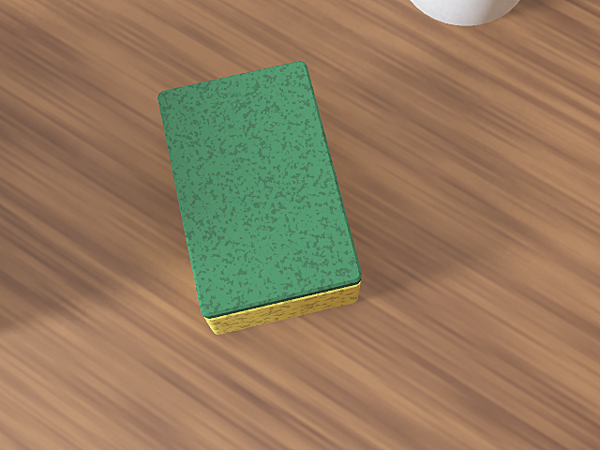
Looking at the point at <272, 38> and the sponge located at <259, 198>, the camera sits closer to the sponge located at <259, 198>.
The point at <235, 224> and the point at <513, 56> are 150 millimeters apart.
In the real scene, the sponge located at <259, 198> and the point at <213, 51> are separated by 93 millimeters, point to point.
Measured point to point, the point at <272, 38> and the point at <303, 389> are 154 millimeters apart.
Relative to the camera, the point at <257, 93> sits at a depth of 337 millimeters.
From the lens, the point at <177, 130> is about 333 millimeters away.
